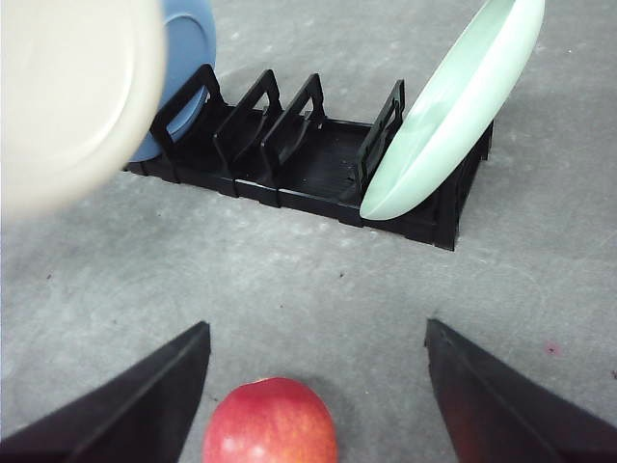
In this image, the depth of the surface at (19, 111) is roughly 279 millimeters.
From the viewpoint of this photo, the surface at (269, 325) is 349 millimeters away.
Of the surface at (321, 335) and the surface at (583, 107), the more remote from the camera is the surface at (583, 107).
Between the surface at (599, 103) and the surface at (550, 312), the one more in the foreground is the surface at (550, 312).
